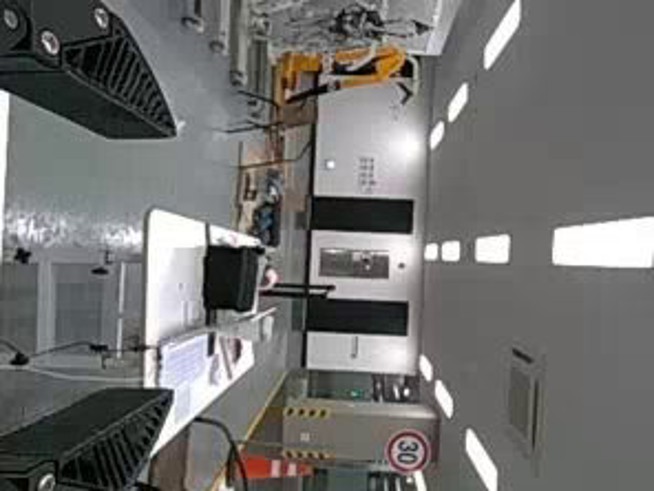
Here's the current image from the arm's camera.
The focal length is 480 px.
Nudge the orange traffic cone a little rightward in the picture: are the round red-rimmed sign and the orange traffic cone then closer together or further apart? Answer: Closer together.
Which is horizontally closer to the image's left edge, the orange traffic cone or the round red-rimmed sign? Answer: The orange traffic cone.
